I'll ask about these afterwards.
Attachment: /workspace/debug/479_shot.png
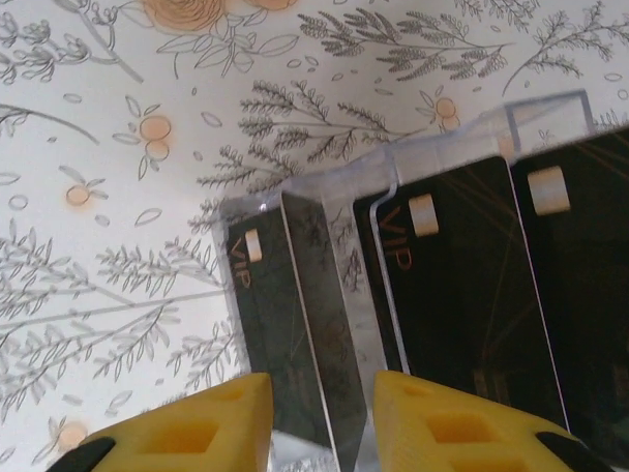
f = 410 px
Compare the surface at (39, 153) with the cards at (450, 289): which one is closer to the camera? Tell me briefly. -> The cards at (450, 289), by the look of it.
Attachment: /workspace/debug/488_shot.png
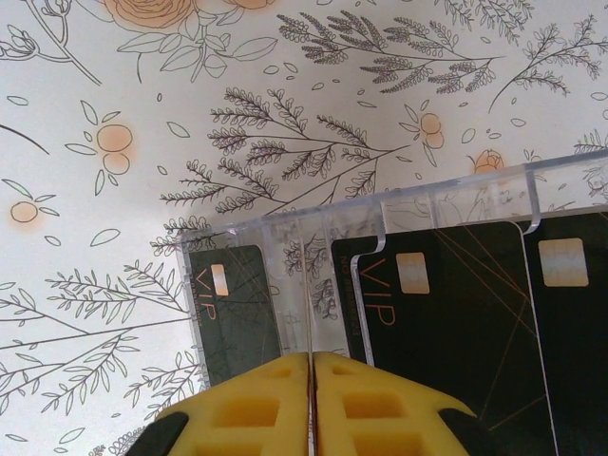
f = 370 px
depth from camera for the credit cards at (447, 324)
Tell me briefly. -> About 92 millimeters from the camera.
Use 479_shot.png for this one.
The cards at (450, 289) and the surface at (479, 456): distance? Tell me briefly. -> Somewhere around 64 millimeters.
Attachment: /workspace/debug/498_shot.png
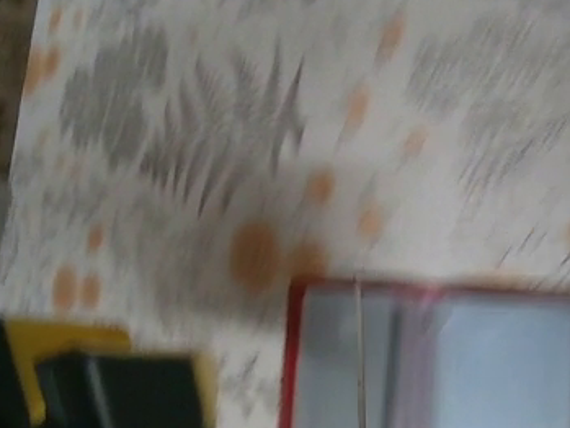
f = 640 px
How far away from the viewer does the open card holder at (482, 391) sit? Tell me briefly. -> 233 millimeters or so.
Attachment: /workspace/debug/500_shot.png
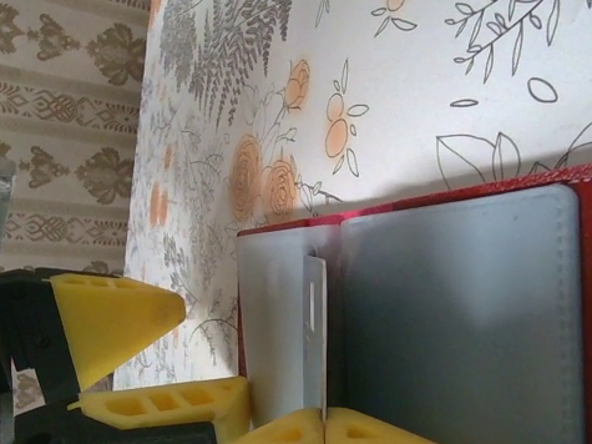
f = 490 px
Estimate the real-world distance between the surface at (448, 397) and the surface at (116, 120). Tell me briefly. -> Looks like 577 millimeters.
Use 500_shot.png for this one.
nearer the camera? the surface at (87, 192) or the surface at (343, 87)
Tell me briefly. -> Going with the surface at (343, 87).
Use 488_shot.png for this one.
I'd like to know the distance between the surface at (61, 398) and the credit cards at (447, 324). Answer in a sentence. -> It's about 143 millimeters.
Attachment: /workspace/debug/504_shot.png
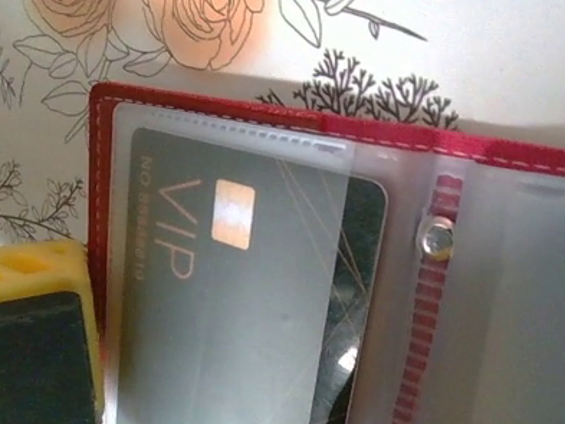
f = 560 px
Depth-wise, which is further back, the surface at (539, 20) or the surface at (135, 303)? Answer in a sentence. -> The surface at (135, 303) is deeper.
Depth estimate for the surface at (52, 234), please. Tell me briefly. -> 146 millimeters from the camera.
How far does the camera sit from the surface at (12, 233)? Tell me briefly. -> 157 millimeters from the camera.
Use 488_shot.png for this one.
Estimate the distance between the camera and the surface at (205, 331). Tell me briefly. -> Close to 139 millimeters.
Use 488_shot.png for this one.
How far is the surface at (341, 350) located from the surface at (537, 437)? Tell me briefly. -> Around 91 millimeters.
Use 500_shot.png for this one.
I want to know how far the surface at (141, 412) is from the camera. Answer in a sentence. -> The depth is 139 millimeters.
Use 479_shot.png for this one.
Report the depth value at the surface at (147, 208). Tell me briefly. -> Estimated at 174 millimeters.
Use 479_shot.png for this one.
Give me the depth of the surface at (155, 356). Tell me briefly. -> 170 millimeters.
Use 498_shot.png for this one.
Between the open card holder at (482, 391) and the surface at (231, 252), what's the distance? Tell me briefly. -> Best guess: 170 millimeters.
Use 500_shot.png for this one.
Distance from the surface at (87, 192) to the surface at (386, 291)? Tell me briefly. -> Best guess: 558 millimeters.
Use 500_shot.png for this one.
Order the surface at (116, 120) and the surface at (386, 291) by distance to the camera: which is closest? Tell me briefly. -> The surface at (386, 291), by the look of it.
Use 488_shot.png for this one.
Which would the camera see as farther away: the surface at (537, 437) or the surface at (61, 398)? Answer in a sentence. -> It would be the surface at (61, 398).
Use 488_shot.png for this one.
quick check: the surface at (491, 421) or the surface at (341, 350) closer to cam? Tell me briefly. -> The surface at (491, 421), by the look of it.
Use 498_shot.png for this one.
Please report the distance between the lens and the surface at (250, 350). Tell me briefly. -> About 335 millimeters.
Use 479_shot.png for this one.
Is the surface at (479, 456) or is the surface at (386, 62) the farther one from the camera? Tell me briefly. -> Looks like the surface at (386, 62).
